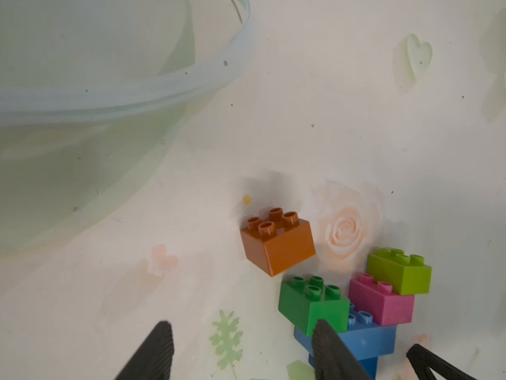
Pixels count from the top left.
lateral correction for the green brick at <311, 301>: right: 4.1 cm
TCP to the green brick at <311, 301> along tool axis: 5.6 cm
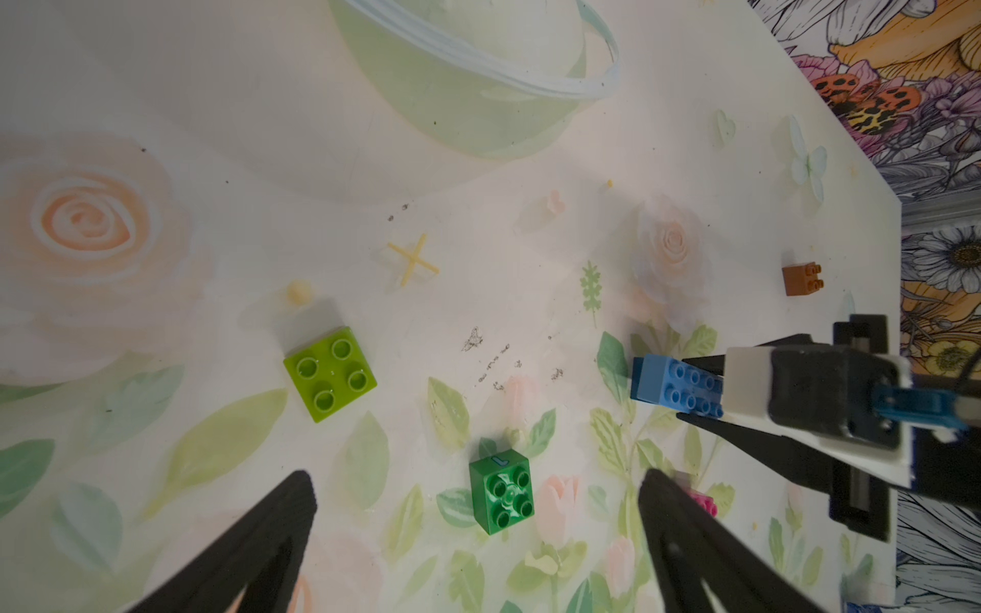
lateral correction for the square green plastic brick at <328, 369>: left: 7.2 cm
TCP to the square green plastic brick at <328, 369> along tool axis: 6.9 cm
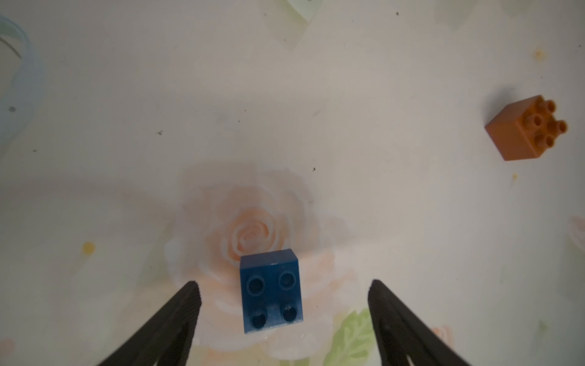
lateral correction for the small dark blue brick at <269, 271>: left: 0.9 cm
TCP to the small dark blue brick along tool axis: 1.2 cm
